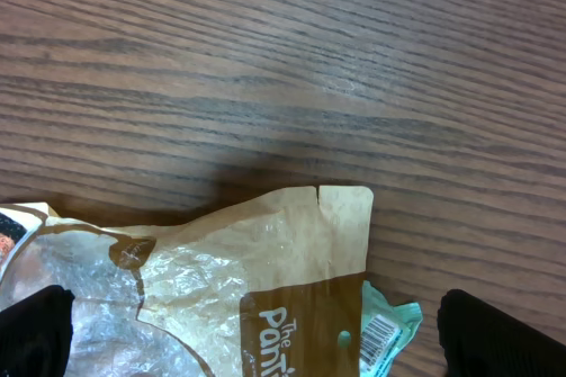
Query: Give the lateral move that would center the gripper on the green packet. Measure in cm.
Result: That's 6.3 cm right.
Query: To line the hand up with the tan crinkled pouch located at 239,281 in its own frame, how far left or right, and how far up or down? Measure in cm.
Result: The gripper should go 1.1 cm left and 3.6 cm down.
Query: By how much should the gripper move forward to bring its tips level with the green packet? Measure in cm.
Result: 6.6 cm more.
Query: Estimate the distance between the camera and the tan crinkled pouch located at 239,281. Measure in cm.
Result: Roughly 15.5 cm.
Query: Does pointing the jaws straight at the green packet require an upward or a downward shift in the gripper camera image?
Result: Direction: down.
